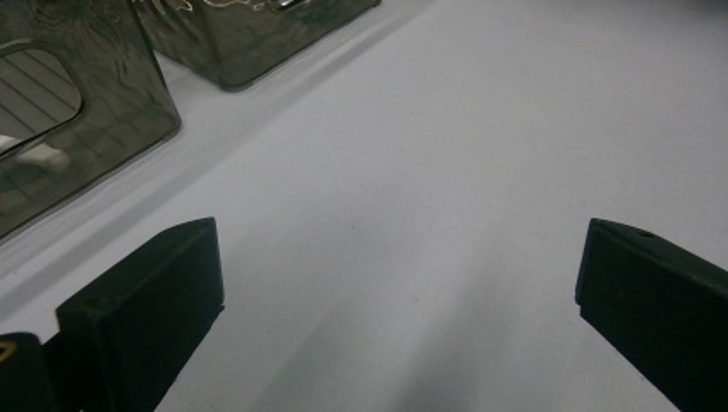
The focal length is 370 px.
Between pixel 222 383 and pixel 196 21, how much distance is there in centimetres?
16.1

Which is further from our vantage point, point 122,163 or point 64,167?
point 122,163

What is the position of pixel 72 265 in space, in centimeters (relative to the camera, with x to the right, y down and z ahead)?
(-11.1, 2.3, 14.1)

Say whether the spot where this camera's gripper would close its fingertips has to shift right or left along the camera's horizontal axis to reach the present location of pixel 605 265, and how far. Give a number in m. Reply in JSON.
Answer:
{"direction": "right", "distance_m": 0.041}

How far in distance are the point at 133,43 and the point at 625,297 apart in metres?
0.18

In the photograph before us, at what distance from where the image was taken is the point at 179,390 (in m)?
0.12

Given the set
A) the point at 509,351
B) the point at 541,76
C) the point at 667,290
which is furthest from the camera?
the point at 541,76

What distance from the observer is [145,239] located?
0.15m

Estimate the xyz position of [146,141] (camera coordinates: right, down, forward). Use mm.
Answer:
(-102, -30, 174)

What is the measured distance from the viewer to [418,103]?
210 millimetres

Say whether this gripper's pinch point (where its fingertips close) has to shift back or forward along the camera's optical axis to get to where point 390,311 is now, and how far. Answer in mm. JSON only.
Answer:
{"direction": "forward", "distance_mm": 23}

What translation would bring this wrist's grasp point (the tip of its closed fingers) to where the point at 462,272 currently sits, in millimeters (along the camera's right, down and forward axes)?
(30, 19, 35)

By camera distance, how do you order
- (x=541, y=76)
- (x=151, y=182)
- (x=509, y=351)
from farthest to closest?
1. (x=541, y=76)
2. (x=151, y=182)
3. (x=509, y=351)

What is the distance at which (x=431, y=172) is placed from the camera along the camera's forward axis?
17.9cm

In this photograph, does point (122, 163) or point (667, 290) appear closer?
point (667, 290)

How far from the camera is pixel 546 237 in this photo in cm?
16.0

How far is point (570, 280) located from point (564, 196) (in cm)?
4.5

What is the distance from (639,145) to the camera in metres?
0.20

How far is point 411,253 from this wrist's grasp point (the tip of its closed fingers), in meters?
0.04

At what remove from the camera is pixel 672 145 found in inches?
7.88

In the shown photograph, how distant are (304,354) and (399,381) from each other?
0.03m

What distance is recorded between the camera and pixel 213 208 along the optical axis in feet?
0.53

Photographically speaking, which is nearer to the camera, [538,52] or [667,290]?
[667,290]

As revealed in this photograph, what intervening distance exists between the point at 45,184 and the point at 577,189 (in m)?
0.23

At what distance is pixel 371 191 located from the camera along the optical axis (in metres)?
0.17

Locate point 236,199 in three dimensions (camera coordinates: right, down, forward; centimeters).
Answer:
(-5.6, -0.3, 16.3)

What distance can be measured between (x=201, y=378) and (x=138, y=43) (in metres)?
0.13
